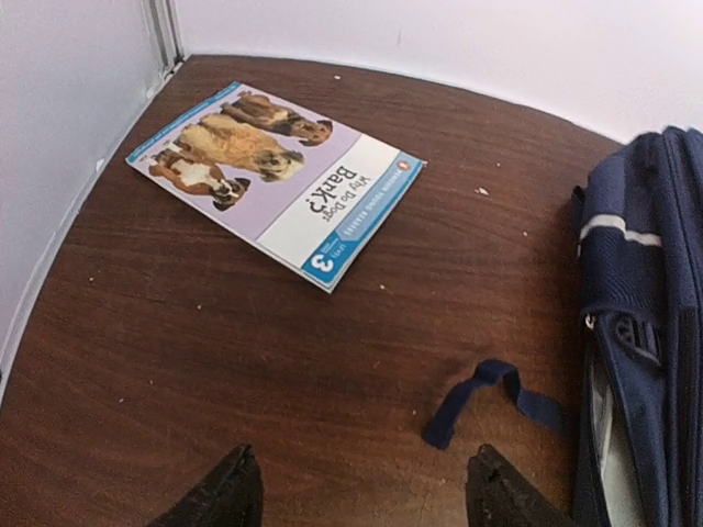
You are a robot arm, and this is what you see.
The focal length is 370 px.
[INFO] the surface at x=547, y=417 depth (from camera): 23 cm
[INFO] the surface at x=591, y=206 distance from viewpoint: 25 cm
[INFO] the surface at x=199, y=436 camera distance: 20 cm
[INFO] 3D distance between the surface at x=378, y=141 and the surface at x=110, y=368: 29 cm
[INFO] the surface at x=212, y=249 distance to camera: 26 cm
